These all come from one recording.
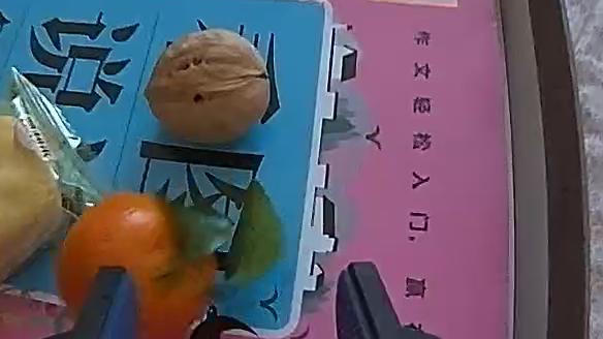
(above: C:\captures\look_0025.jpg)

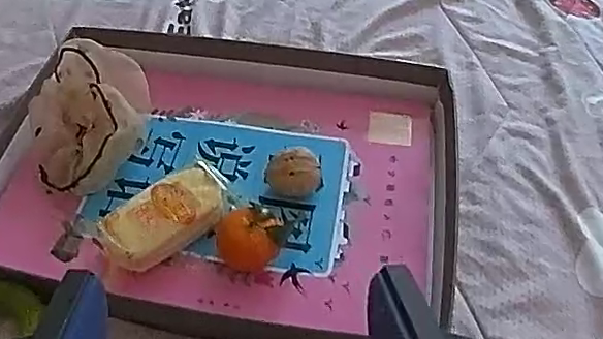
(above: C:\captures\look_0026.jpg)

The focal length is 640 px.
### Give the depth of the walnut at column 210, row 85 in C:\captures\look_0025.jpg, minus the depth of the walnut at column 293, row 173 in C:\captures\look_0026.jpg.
-22.0 cm.

